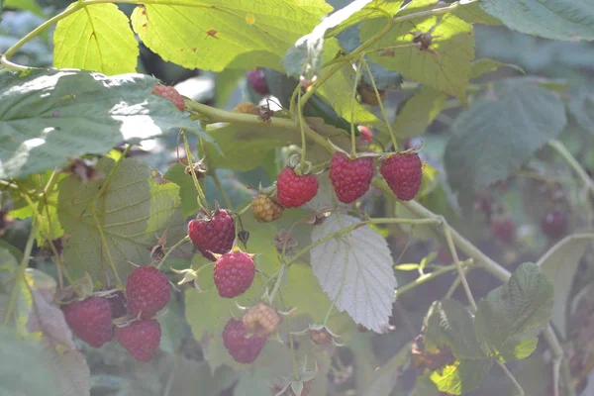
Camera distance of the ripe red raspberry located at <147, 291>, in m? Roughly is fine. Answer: 0.44 meters.
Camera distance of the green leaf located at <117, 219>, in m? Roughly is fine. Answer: 0.46 meters.
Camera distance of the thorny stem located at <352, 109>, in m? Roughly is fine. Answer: 0.44 meters.
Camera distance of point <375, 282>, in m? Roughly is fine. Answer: 0.48 meters.
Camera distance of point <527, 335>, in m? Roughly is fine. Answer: 0.47 meters.
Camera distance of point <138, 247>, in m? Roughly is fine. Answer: 0.46 meters.
